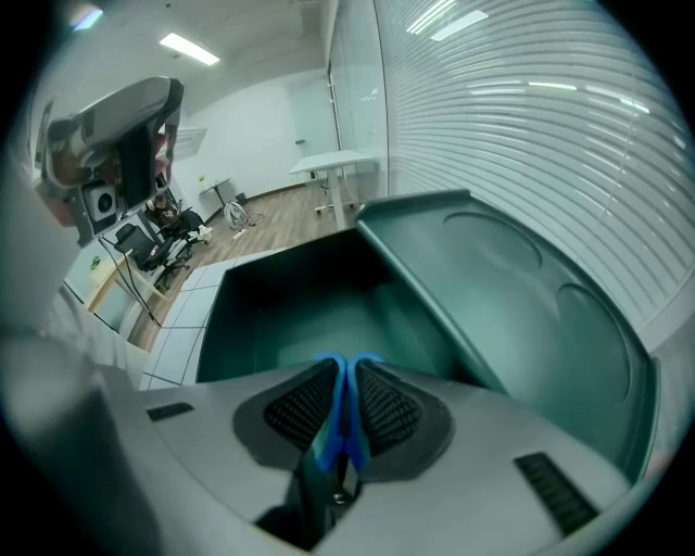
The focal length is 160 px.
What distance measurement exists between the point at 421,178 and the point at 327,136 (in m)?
3.529

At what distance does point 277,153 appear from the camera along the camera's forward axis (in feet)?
9.546

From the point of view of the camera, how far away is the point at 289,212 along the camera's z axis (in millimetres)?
2534

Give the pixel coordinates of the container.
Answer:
[285, 315]

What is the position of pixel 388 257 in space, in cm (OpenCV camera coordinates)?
(2.5, -1.3, 10.1)

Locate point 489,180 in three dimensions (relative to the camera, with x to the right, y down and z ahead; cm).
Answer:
(33.6, -23.5, 28.4)

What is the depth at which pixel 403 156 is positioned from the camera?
648mm

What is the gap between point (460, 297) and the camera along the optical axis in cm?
7.3

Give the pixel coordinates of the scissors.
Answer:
[335, 428]

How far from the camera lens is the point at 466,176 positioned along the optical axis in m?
0.351

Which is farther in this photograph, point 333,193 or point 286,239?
point 286,239

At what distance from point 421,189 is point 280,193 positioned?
3.791m

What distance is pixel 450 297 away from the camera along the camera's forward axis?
74 mm

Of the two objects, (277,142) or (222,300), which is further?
(277,142)

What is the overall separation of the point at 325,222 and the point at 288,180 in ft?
7.491

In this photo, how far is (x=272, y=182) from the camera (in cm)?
334.0

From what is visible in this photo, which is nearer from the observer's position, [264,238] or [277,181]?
[264,238]

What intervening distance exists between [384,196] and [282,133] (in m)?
3.394

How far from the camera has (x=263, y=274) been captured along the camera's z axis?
140mm
